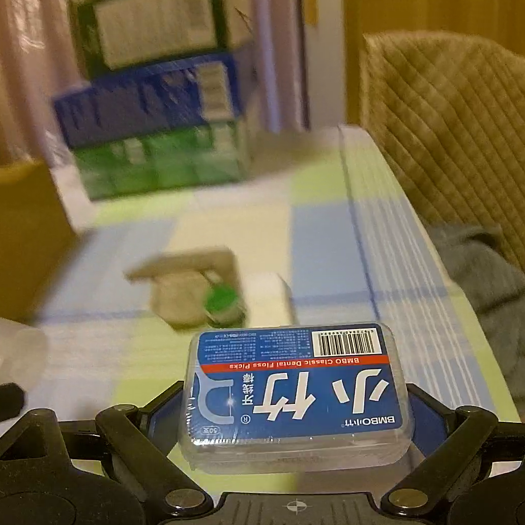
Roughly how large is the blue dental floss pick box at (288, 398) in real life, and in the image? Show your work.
Actual size ≈ 7.1 cm
Opposite edges: (185, 404), (407, 393)
Apparent size = √((407 − 185)² + (404 − 393)²) = 222 px
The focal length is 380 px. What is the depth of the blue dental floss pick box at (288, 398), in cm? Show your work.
Depth = focal length × actual size / apparent size = 380 × 7.1 / 222 = 12.2 cm
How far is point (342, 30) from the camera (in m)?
0.550
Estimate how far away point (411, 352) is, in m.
0.292
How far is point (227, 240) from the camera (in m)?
0.423
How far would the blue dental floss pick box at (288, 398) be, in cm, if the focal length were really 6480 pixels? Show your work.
Depth = focal length × actual size / apparent size = 6480 × 7.1 / 222 = 207.2 cm
